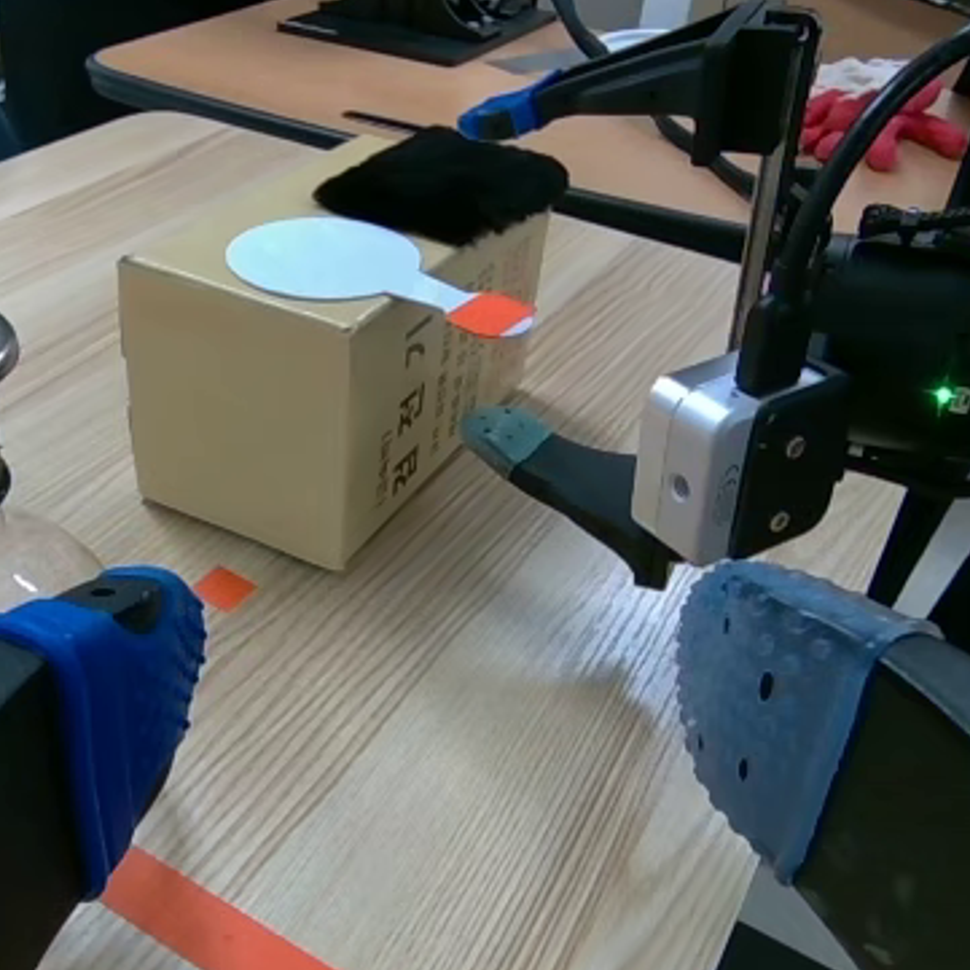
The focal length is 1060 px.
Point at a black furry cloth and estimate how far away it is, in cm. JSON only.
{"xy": [447, 186], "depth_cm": 41.4}
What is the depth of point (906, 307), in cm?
26.5
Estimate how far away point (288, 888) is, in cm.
30.4
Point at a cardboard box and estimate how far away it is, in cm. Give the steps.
Pixel: (286, 420)
Endpoints: (189, 226), (407, 498)
Size in the image = √((407 − 189)² + (498 − 226)²) = 349 px
Physical size ≈ 13.3 cm
Depth = focal length × physical size / size in the image = 1060 × 13.3 / 349 = 40.4 cm
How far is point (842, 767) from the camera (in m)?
0.106
